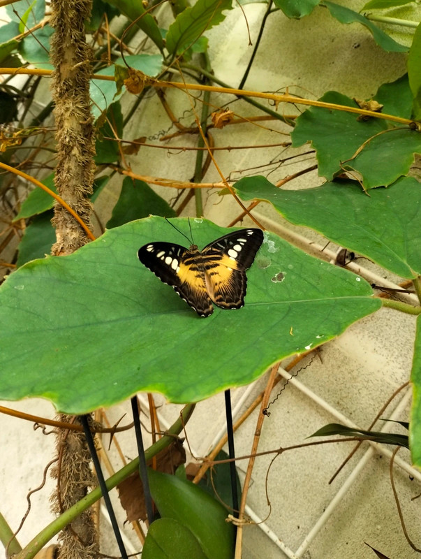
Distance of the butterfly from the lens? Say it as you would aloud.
Thirty-eight centimetres
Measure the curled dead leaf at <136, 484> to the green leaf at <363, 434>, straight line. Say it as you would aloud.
Eighteen centimetres
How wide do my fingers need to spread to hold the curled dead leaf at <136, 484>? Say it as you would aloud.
Three centimetres
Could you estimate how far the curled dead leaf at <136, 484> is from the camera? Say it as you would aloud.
Forty-seven centimetres
